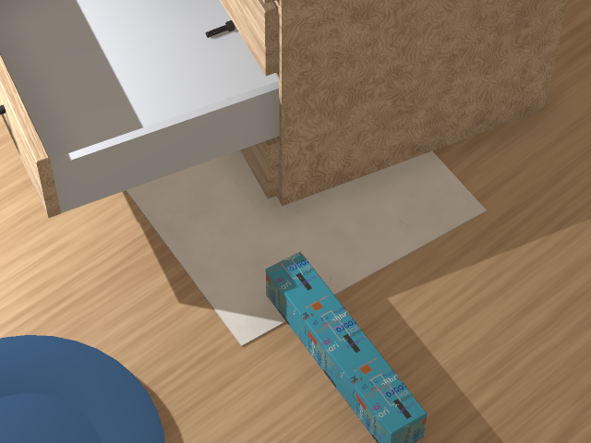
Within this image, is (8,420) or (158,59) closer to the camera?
(8,420)

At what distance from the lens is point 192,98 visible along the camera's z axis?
1.42 meters

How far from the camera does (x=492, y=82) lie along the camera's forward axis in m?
1.46

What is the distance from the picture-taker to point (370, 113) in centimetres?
141.0

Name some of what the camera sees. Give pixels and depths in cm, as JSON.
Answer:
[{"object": "box", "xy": [344, 353], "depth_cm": 131.2}]

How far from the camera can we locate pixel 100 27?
146.9cm

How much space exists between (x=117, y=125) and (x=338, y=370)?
311 mm

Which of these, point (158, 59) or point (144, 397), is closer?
point (144, 397)

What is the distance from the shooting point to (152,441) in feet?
4.25

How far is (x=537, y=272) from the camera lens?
1.42m

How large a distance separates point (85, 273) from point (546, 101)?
1.647 ft

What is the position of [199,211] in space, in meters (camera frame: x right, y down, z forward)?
(-0.093, -0.009, 1.459)

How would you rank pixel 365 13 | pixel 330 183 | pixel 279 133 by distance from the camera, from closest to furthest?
pixel 365 13 < pixel 279 133 < pixel 330 183

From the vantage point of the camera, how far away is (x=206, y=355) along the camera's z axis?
4.476 ft

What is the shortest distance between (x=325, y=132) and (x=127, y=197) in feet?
0.70

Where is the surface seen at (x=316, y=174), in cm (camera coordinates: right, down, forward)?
(2.0, -4.5, 144.8)

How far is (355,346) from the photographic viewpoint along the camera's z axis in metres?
1.32

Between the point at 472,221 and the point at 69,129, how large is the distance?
398mm
